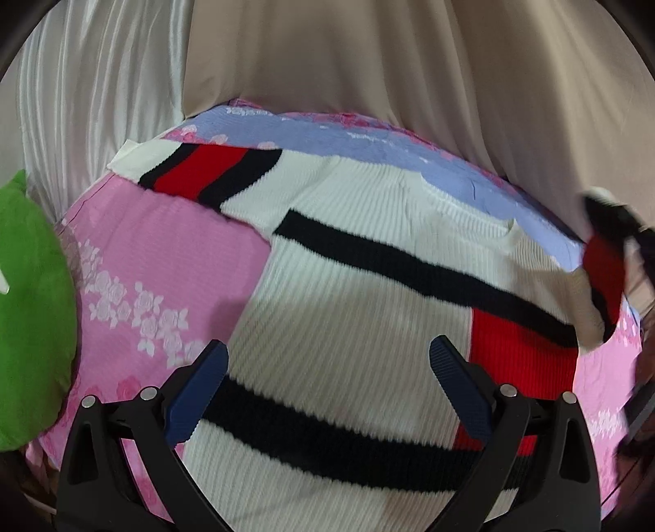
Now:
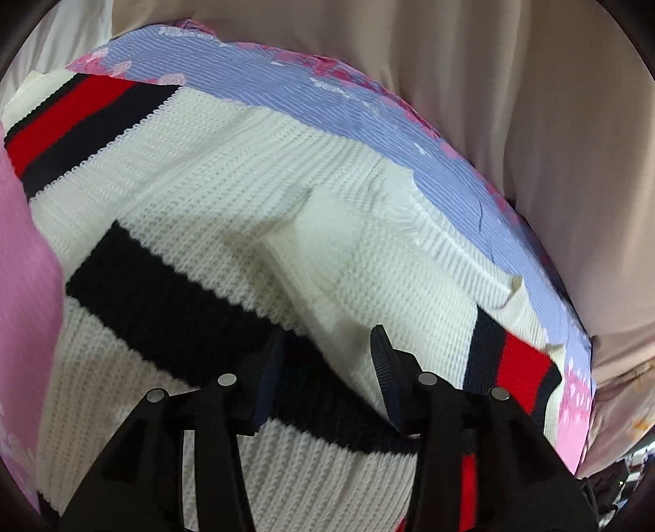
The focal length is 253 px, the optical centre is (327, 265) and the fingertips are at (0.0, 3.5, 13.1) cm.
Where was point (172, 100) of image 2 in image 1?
[282, 157]
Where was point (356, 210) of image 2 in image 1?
[395, 196]
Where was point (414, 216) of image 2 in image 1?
[427, 196]
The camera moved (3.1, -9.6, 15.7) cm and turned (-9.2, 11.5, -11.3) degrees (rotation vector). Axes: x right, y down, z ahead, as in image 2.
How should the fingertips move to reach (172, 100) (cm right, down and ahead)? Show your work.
Match in image 1: (282, 157)
Lens distortion: too large to triangulate
Depth by eye ≈ 13.9 cm
Right of the camera ≈ -12.2 cm
Down from the camera ≈ -13.1 cm
Offset = (right, down, depth) - fingertips = (-12.2, -13.1, 13.9) - (0.0, 3.5, 13.1) = (-12.2, -16.6, 0.8) cm
If I closed now, would that point be between the fingertips? no
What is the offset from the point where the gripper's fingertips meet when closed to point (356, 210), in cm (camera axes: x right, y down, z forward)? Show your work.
Match in image 1: (395, 196)
Lens distortion: too large to triangulate
Depth by eye ≈ 16.2 cm
Right of the camera = (x - centre x) × depth / focal length = (356 - 327) × 16.2 / 253 = 1.9 cm
Down from the camera = (y - centre y) × depth / focal length = (210 - 265) × 16.2 / 253 = -3.5 cm
Offset = (right, down, depth) - fingertips = (1.9, -3.5, 16.2) - (0.0, 3.5, 13.1) = (1.9, -7.0, 3.1) cm
If I closed now, would that point be between the fingertips? no
